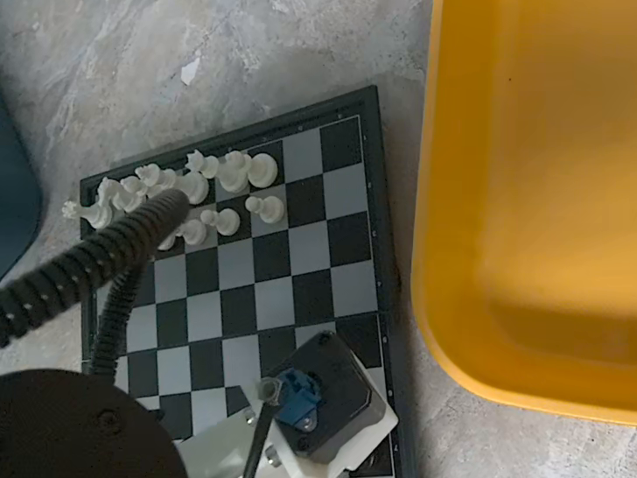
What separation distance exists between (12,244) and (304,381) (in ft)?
1.267

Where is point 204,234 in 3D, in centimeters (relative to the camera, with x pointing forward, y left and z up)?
(40.4, 6.8, 0.3)

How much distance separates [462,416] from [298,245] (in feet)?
0.442

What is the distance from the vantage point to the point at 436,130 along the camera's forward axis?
0.280 metres

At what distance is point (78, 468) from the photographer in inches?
5.38

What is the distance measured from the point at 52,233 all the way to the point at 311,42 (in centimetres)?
26.6

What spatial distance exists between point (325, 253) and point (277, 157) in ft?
0.227

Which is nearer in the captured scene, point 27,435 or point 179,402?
point 27,435

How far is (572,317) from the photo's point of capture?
28.8 centimetres

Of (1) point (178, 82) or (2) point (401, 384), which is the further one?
(1) point (178, 82)

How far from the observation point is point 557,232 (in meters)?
0.298

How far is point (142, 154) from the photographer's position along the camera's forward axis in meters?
0.482

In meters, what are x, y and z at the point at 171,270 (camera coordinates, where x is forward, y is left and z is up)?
(0.420, 0.092, -0.020)

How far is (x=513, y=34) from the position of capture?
323 millimetres

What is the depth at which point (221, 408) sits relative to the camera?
1.256 ft

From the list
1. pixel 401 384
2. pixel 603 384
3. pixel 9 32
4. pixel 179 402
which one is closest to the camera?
pixel 603 384

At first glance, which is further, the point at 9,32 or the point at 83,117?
the point at 9,32

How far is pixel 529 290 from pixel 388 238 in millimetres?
83

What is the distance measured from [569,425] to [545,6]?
0.215 metres

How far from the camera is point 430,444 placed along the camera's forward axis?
12.86 inches

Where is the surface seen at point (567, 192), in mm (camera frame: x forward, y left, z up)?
(297, -135, 24)

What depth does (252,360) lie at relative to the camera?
37.4 cm

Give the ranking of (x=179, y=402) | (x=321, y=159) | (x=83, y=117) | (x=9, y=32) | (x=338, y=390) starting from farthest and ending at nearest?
(x=9, y=32) > (x=83, y=117) > (x=179, y=402) > (x=321, y=159) > (x=338, y=390)
